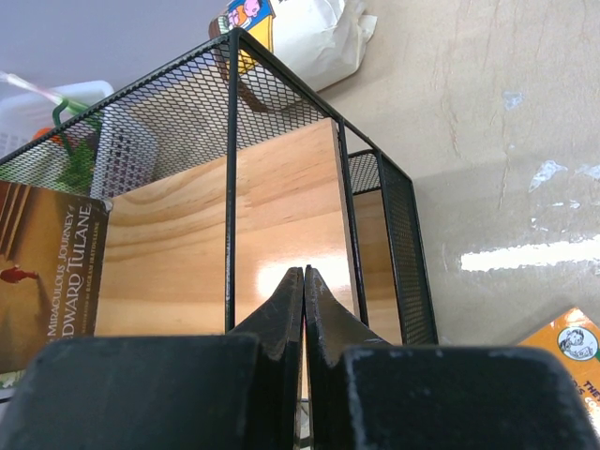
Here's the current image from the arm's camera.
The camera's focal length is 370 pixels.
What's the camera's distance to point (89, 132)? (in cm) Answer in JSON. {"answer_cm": 20.5}
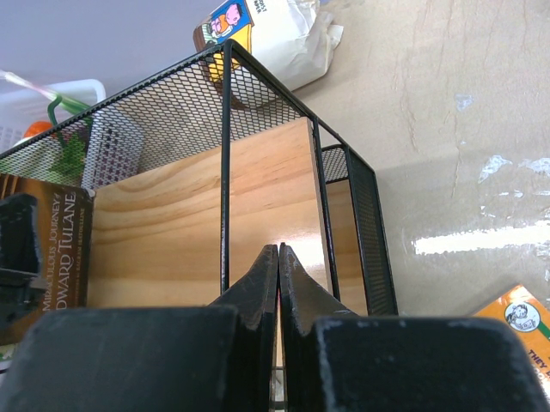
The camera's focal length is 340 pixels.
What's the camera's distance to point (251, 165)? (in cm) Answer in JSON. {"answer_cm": 23.0}
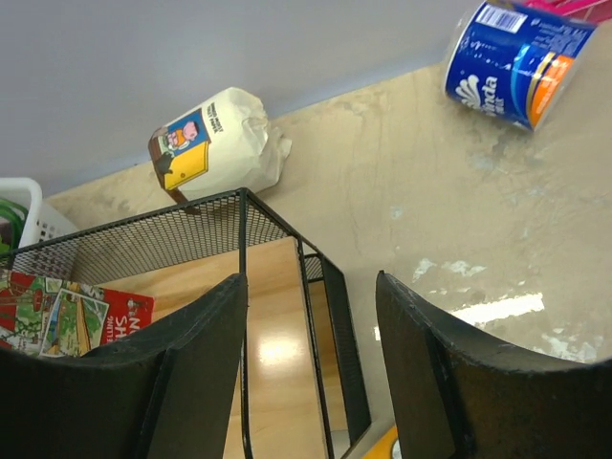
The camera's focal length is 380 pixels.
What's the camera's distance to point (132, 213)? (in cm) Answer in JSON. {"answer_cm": 54.2}
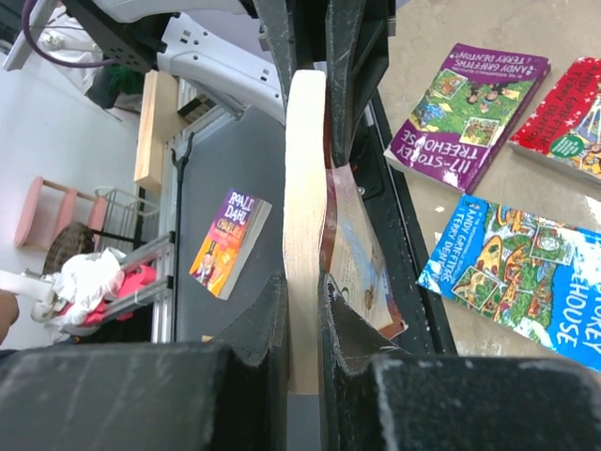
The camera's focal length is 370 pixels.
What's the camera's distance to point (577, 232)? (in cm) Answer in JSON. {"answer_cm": 38.3}
